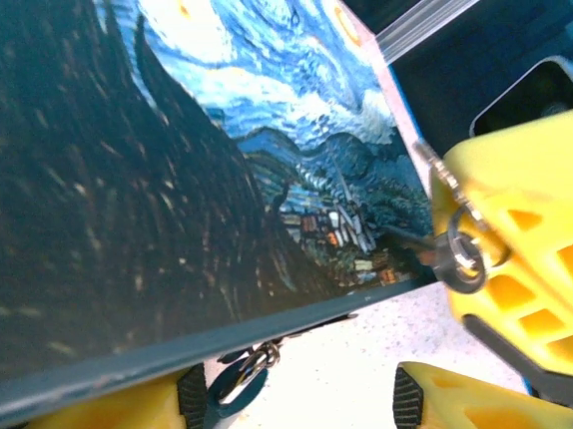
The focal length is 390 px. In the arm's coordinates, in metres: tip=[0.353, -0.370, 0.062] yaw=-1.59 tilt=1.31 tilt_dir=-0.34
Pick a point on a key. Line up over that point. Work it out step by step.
Key: at (455, 185)
Where the gripper would land: (176, 415)
Offset right in the image: about -0.010 m (as if seen from straight overhead; perspective puts the point's pixel right of the landing spot)
Offset up in the image: about 0.025 m
Image right, in the arm's axes = (cos(yaw), sin(yaw)) = (cos(-1.59), sin(-1.59)) = (-0.019, -1.000)
Image up, in the arm's axes = (-sin(yaw), cos(yaw)) = (1.000, -0.019)
Move = offset right * image right + offset up * image up = -0.010 * (-0.019, -1.000) + 0.025 * (1.000, -0.019) = (0.025, 0.010) m
New position = tip + move = (0.353, -0.370) + (0.025, 0.010) = (0.378, -0.360) m
Distance to move = sqrt(0.025^2 + 0.010^2) = 0.027 m
Lined up before moving (within 0.02 m)? 0.027 >= 0.02, so no
